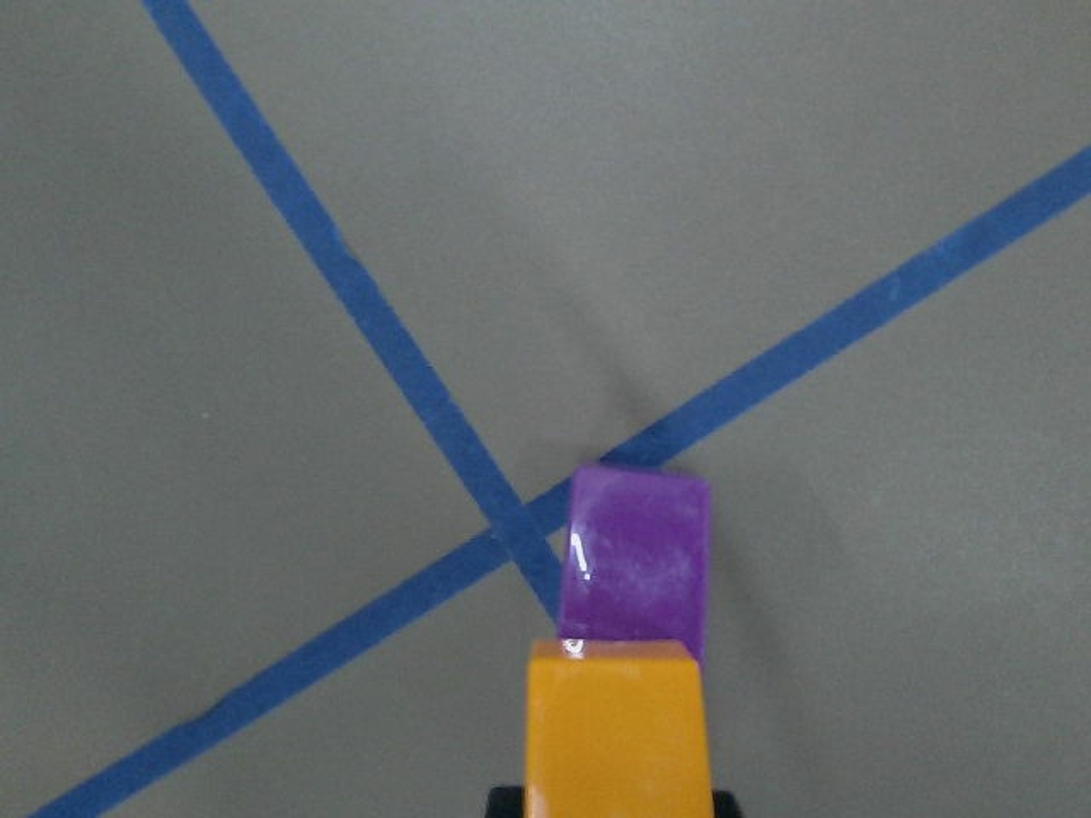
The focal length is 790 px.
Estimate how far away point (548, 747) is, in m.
0.135
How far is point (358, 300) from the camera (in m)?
0.200
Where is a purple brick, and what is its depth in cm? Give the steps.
Location: (634, 583)
Endpoints: (568, 554), (706, 569)
Size in the image = sqrt((706 - 568)**2 + (569 - 554)**2) = 139 px
True size ~ 3.0 cm
Distance from the camera = focal length * true size / size in the image = 790 * 3.0 / 139 = 17.1 cm
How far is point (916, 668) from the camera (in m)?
0.193
